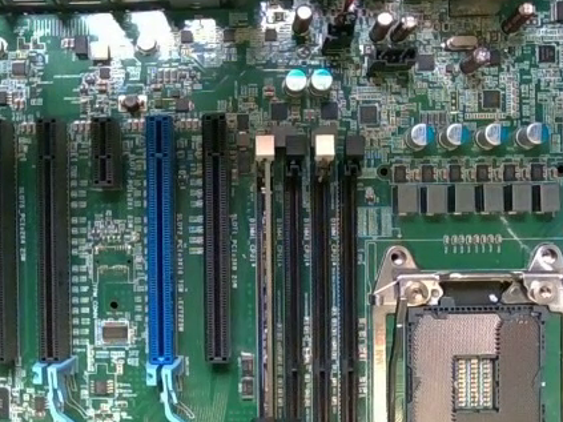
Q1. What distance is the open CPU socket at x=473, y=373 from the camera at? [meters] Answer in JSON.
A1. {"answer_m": 0.199}

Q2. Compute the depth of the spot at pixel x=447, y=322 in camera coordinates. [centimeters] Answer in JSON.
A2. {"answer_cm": 20.0}

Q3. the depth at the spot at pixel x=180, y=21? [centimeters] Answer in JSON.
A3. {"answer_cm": 20.1}

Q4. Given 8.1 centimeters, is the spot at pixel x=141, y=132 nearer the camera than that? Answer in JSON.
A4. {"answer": false}

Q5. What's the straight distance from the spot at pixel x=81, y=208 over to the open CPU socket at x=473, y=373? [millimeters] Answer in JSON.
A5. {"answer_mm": 161}

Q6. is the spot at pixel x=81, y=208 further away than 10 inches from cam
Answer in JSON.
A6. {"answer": false}

